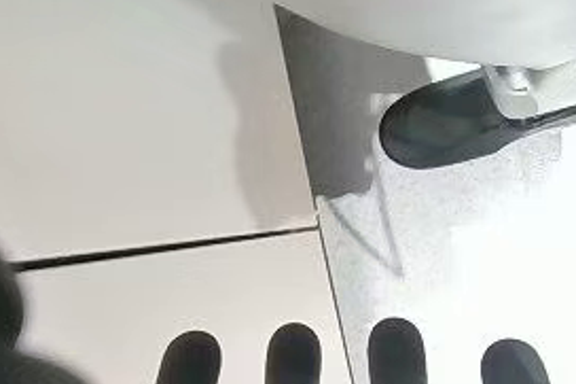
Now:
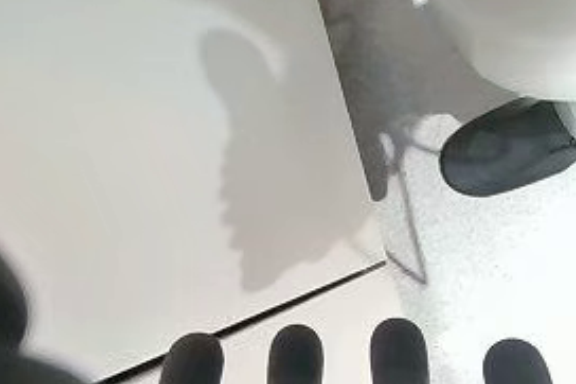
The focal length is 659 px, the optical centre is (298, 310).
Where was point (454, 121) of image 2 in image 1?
[392, 93]
